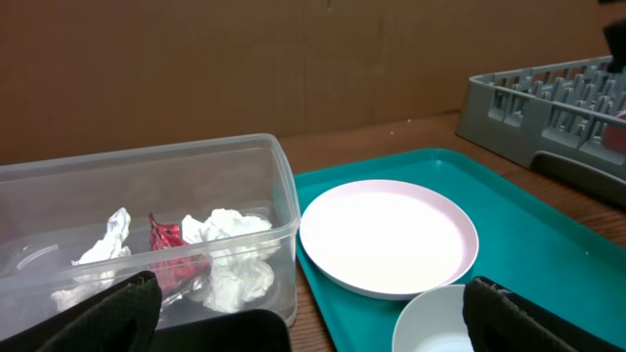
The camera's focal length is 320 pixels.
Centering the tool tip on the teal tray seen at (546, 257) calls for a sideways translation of 0.24 m right.
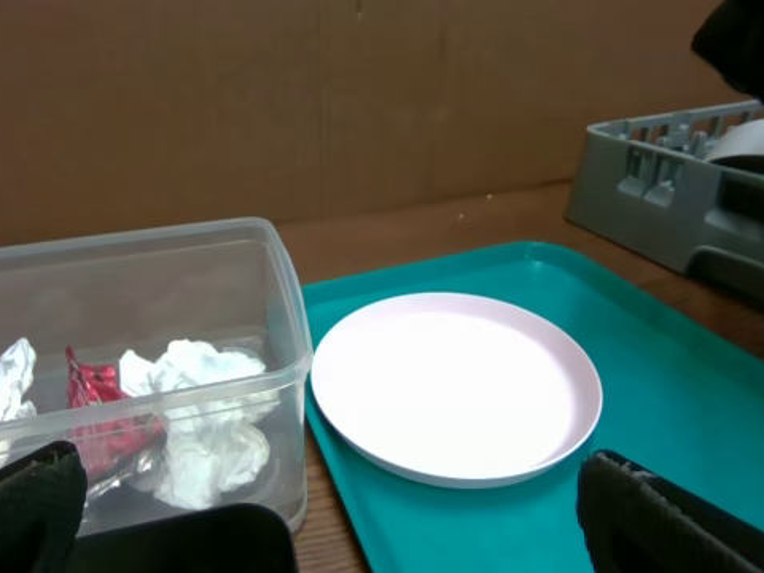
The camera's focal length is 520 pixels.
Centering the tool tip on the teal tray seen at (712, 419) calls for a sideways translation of 0.24 m right.
